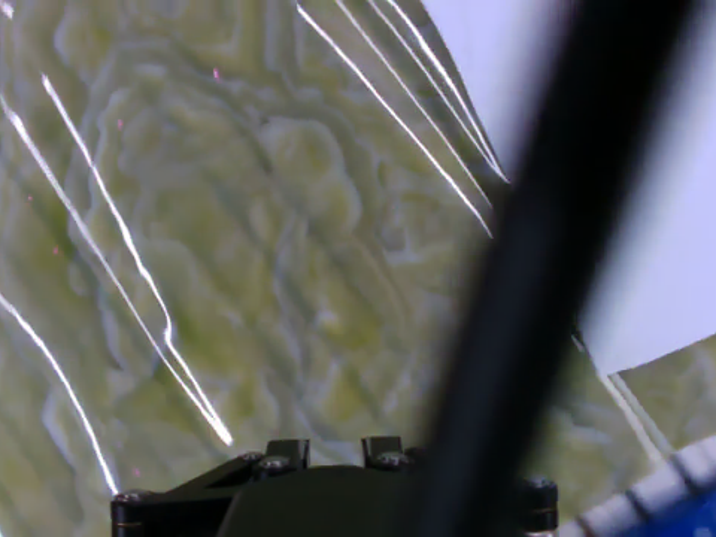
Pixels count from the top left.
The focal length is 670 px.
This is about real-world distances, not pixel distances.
The distance separating point (202, 442) and point (111, 290) is roughly 133 mm.
The Euclidean distance from point (239, 39) to point (336, 334) measures 222 mm.
From where the picture was taken, point (516, 99) is about 471 mm away.
The estimated depth of point (273, 242) from the camera is 490 mm.
From point (516, 99) to point (676, 482) it is 294 mm.
The z-distance from the camera to point (336, 334) is 493 mm.
